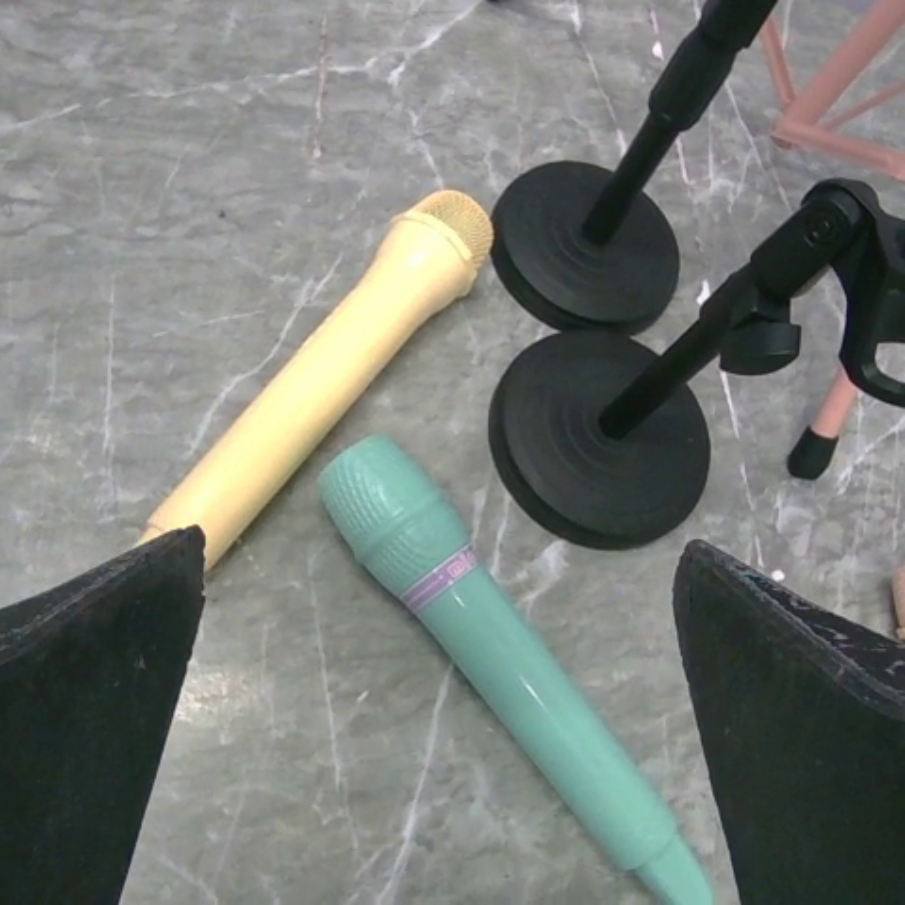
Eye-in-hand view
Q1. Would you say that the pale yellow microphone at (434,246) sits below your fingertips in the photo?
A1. No.

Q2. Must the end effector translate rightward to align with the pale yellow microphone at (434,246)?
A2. no

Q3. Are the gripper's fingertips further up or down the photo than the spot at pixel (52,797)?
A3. In the photo, the gripper's fingertips appear further up.

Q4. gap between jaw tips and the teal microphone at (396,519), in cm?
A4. About 17.7 centimeters straight-line.

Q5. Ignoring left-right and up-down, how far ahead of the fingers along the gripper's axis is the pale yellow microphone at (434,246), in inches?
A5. It's 9.2 inches.

